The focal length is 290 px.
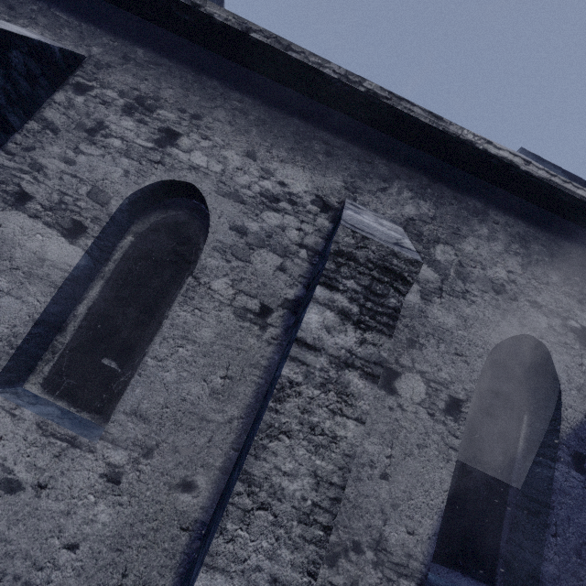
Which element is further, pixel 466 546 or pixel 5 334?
pixel 466 546

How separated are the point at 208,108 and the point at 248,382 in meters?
3.30

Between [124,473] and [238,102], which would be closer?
[124,473]

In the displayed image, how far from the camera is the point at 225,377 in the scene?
2.86 m

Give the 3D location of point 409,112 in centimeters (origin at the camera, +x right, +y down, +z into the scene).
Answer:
(134, -207, 336)

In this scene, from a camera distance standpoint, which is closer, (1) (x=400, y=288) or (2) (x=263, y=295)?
(1) (x=400, y=288)

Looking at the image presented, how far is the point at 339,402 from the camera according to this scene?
6.19ft

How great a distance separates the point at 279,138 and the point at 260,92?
0.73 m

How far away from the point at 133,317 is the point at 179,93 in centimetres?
278

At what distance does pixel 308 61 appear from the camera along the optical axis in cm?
333

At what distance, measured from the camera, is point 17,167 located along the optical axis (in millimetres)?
3143

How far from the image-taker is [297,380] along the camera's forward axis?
189cm

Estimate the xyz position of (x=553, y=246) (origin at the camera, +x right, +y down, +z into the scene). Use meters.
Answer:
(3.31, -0.59, 3.72)

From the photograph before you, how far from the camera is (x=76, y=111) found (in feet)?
11.1

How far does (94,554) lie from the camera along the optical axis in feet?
7.88

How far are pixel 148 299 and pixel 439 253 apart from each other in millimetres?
3433

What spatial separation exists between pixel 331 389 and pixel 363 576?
203cm

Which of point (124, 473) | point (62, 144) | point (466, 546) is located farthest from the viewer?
point (62, 144)

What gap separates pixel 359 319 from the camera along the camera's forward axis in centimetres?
207

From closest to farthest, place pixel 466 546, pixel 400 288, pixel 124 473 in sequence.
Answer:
1. pixel 400 288
2. pixel 124 473
3. pixel 466 546

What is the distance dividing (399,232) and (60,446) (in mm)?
3661

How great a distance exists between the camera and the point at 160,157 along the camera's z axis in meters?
3.37

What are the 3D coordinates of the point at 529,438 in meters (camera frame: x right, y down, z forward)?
(2.75, 1.69, 3.41)
